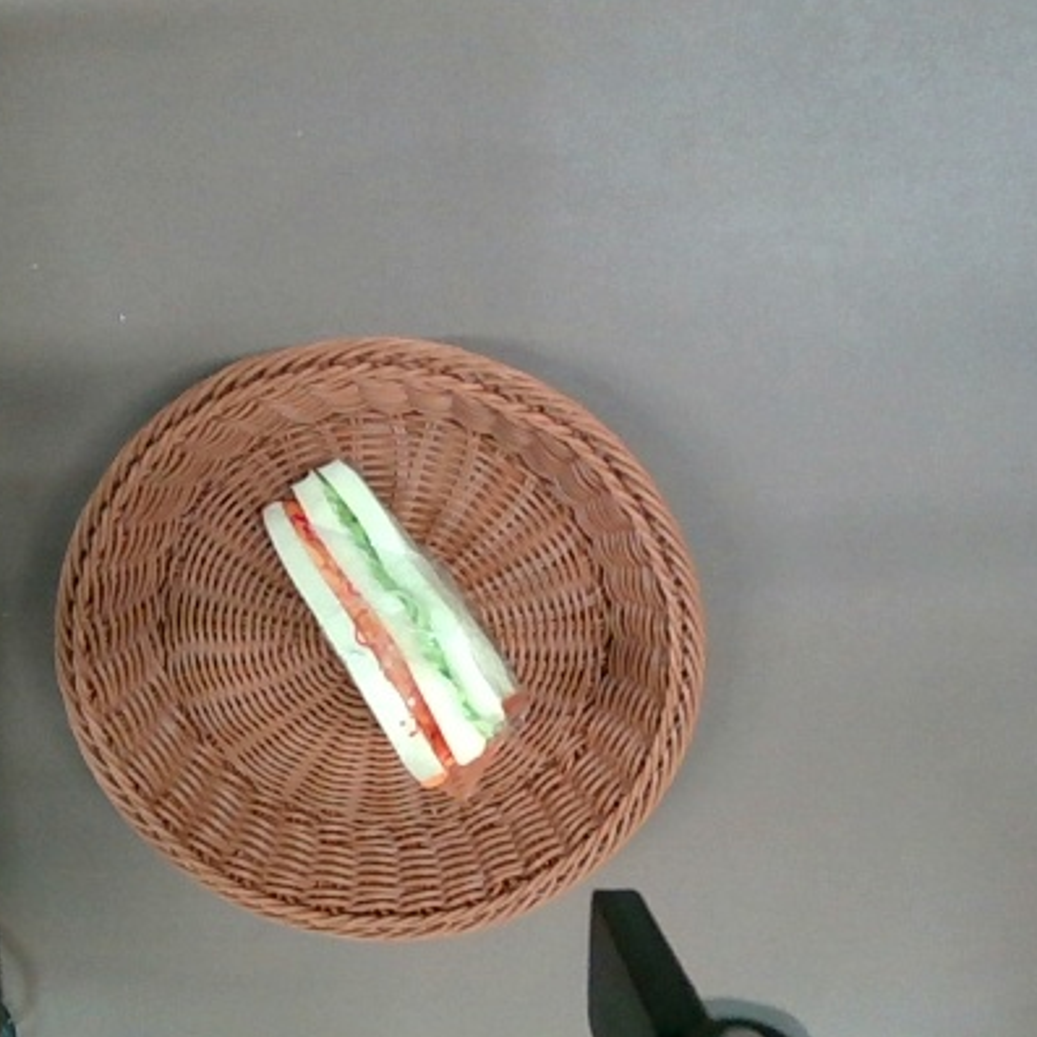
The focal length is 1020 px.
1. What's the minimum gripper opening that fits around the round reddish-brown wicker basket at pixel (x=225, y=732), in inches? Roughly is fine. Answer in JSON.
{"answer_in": 11}
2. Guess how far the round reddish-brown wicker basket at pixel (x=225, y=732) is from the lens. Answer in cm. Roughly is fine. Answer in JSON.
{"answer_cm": 51}
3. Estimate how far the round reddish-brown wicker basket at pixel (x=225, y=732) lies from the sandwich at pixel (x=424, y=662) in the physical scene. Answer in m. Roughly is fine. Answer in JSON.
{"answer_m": 0.16}
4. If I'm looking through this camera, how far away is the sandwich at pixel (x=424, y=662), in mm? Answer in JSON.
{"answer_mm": 396}
